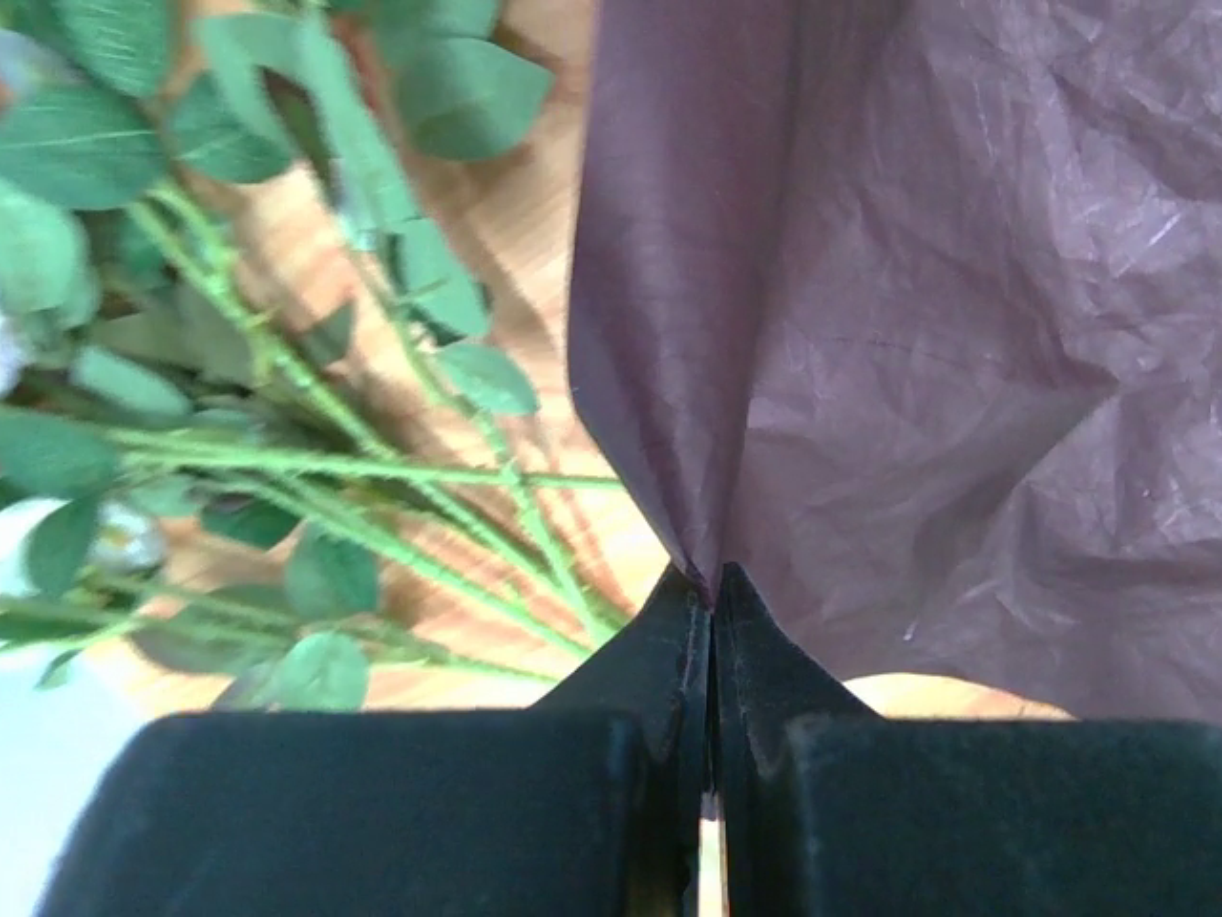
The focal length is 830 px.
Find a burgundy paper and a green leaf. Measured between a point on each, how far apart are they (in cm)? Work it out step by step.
Burgundy paper: at (1045, 285), depth ≈ 24.2 cm
Green leaf: at (71, 144), depth ≈ 22.8 cm
Gap in the image plane ≈ 28.0 cm
Depth gap = 24.2 − 22.8 = 1.4 cm
Straight-line distance = √(gap in the image plane² + depth gap²) = √(28.0² + 1.4²) = 28.0 cm
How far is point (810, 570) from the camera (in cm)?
26.4
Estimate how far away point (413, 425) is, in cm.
28.6
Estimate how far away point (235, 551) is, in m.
0.31
